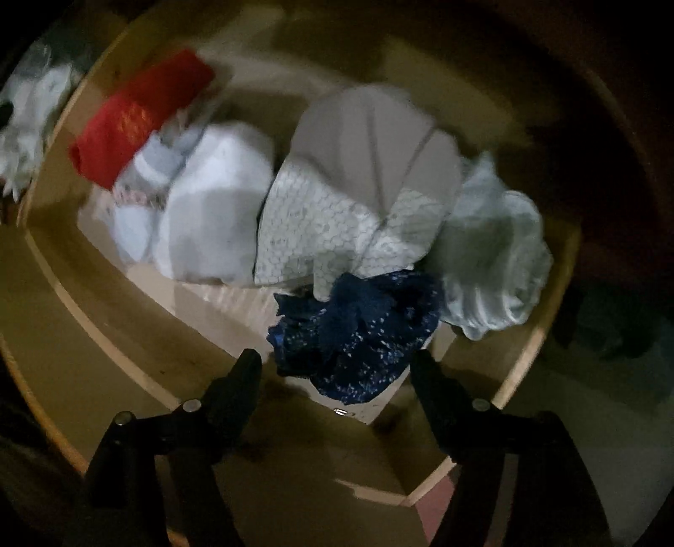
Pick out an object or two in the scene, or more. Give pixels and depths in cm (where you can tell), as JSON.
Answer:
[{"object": "open wooden drawer", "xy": [527, 358], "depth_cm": 10.2}, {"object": "red roll", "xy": [135, 114]}]

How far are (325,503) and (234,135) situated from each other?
191mm

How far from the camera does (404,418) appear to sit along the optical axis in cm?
17.0

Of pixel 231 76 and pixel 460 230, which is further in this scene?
pixel 231 76

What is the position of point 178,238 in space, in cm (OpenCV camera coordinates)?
(-8.4, -2.5, 11.9)

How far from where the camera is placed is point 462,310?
0.411ft

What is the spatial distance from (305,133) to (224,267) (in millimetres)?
85

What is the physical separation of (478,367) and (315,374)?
9.4 cm

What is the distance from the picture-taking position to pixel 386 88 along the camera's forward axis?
0.106 metres

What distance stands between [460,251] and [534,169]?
13.4 centimetres

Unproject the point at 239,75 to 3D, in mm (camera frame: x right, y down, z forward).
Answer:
(-76, -167, 145)

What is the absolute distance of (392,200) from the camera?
0.116m

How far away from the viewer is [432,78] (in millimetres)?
147

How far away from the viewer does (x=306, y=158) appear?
0.118 m

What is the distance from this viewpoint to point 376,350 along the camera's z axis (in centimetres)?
13.5

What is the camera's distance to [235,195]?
12.1 centimetres

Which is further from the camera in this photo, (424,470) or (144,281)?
(144,281)

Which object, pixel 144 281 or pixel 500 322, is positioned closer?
pixel 500 322
